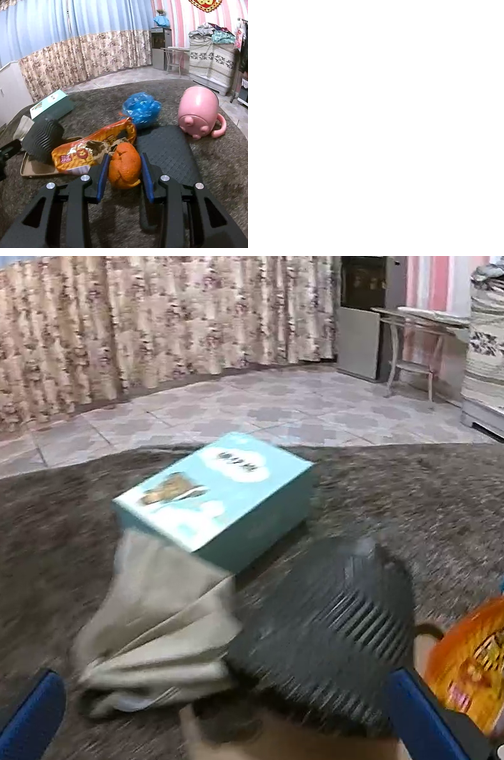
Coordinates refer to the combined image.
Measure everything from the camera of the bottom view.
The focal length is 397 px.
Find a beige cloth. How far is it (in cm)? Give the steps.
Pixel: (153, 641)
Edge pixels: (131, 712), (199, 558)
Size in the image = sqrt((199 - 131)**2 + (712 - 558)**2) = 168 px
True size ~ 8.2 cm
Distance from the camera = focal length * true size / size in the image = 397 * 8.2 / 168 = 19.4 cm
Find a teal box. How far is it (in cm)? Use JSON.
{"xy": [216, 500], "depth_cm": 22.6}
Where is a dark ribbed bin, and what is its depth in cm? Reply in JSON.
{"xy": [336, 641], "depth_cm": 14.3}
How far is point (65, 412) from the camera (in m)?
1.98
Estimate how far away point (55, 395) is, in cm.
188.7
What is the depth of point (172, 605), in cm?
18.4
